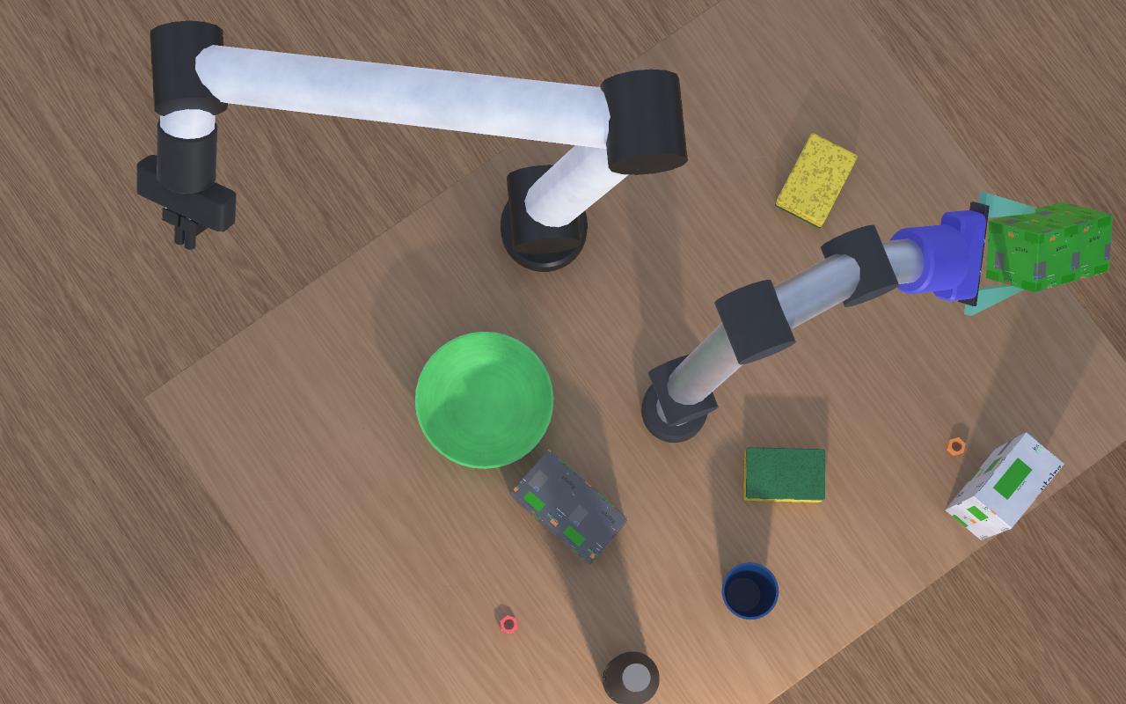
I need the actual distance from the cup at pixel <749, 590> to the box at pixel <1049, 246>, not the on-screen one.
0.55 meters
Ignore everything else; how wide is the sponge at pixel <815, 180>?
0.06 meters
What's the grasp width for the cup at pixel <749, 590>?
0.07 meters
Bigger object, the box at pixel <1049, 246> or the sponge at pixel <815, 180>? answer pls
The box
